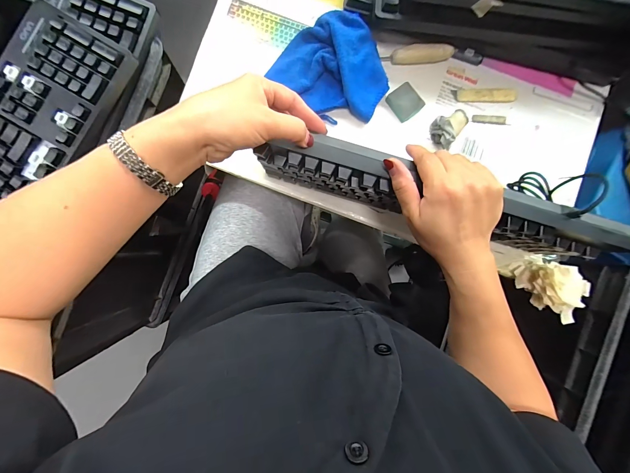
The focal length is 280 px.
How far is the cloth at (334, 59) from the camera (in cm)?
41.1
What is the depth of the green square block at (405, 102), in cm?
42.7
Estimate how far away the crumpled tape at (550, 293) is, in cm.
40.6
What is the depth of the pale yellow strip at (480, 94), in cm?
43.5
